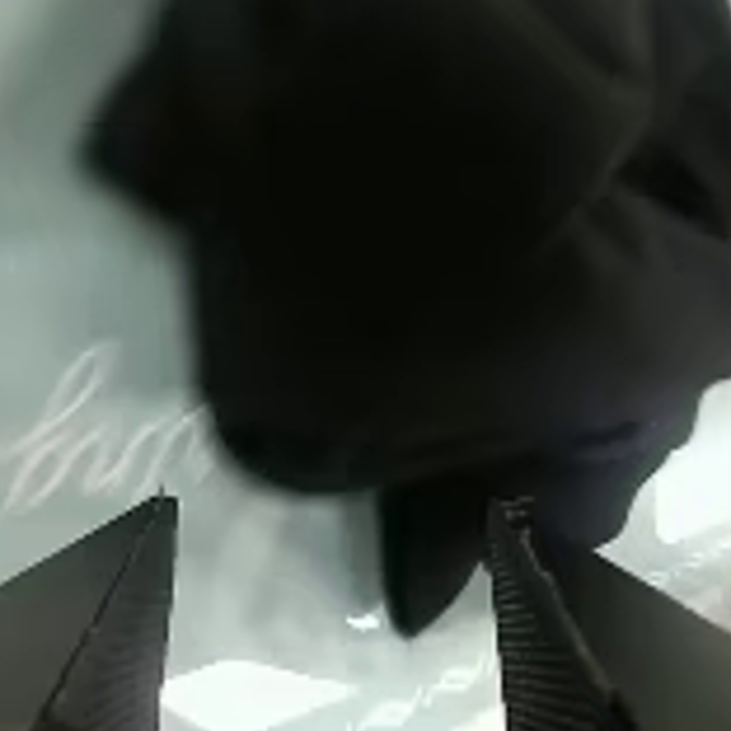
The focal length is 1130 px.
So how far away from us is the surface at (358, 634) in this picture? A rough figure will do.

Somewhere near 36 centimeters.

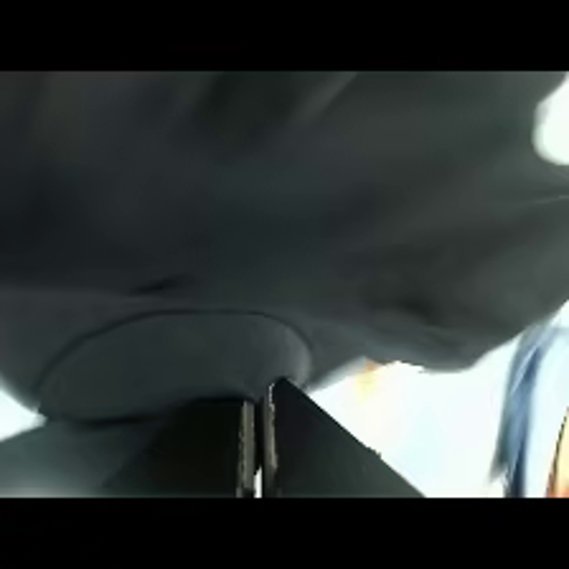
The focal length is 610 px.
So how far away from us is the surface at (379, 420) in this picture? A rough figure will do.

Somewhere near 49 centimeters.

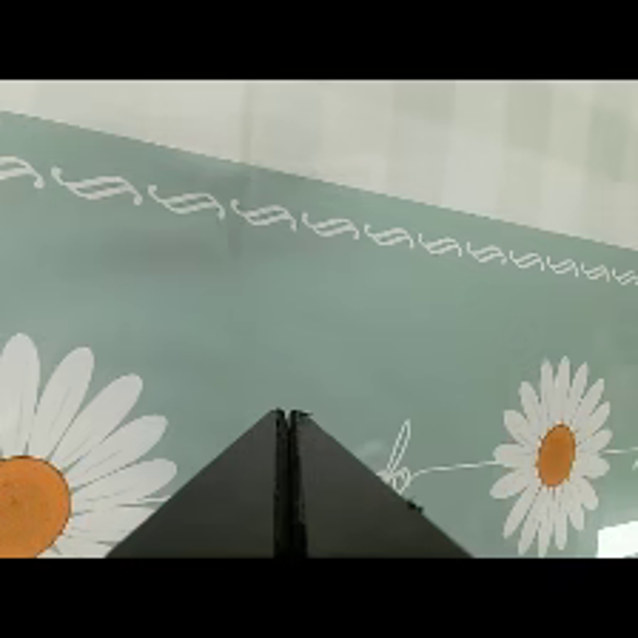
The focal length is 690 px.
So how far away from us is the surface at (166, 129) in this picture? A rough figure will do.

Somewhere near 25 centimeters.

